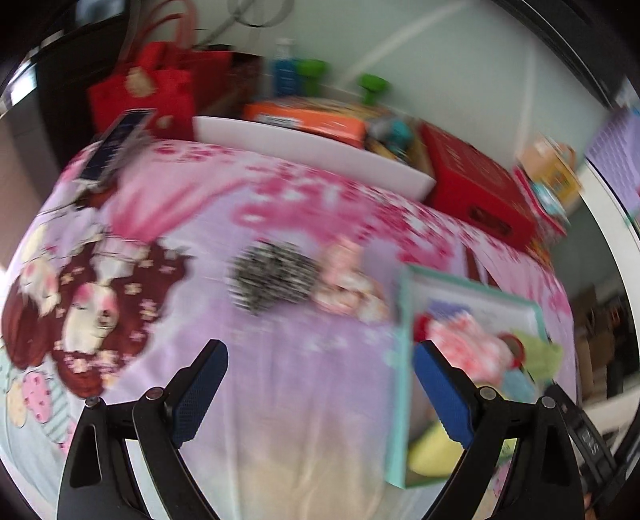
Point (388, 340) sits 9.5 inches from the camera.
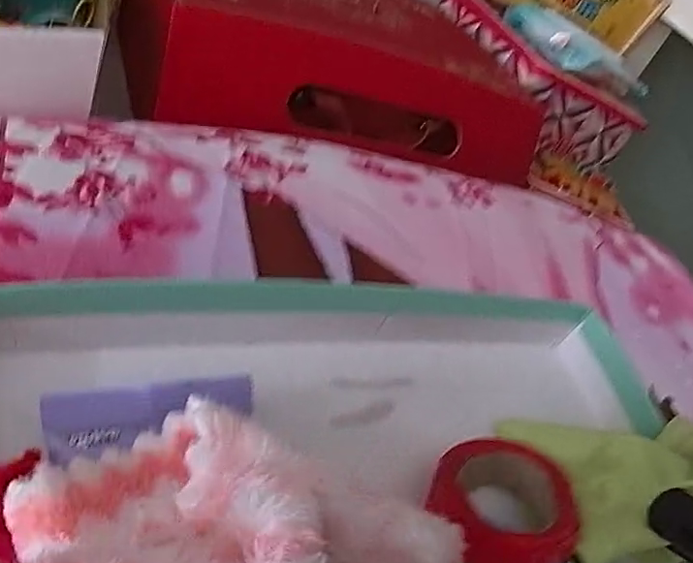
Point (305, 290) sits 8.3 inches from the camera.
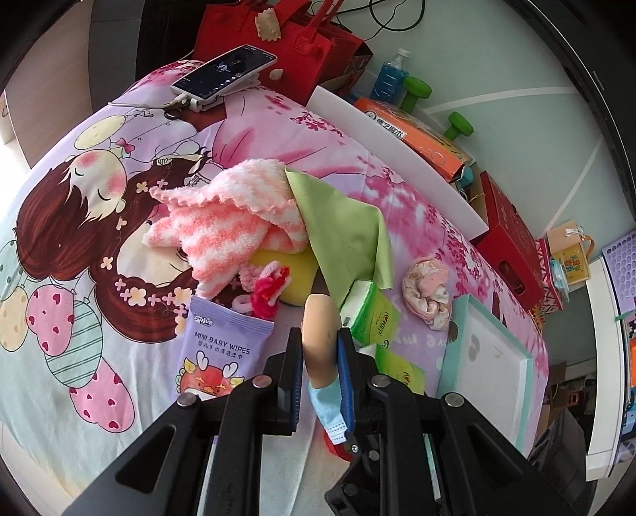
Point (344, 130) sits 14.3 inches from the camera.
